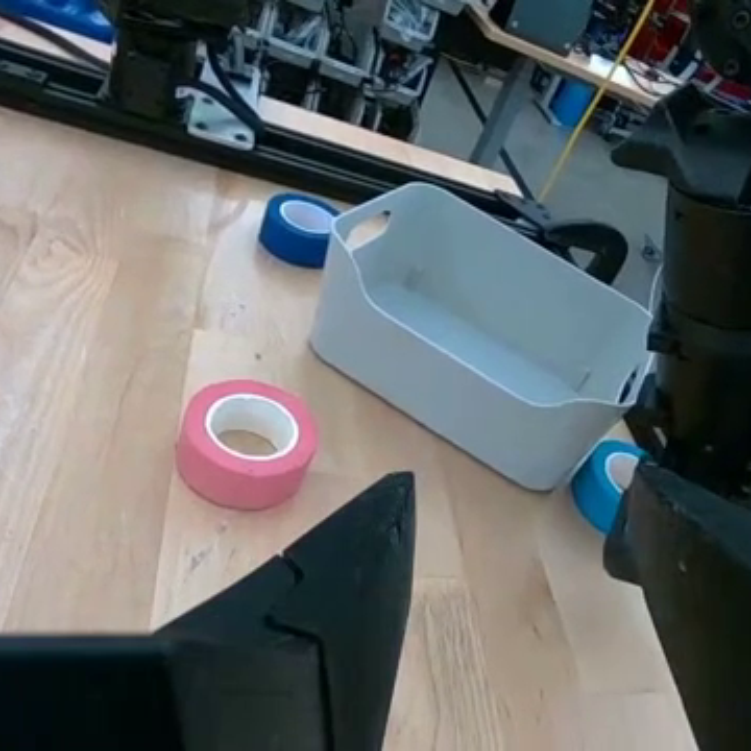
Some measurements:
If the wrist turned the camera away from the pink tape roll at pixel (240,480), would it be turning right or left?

right

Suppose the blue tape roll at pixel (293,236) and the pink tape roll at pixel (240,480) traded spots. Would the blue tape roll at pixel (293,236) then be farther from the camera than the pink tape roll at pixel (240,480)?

no

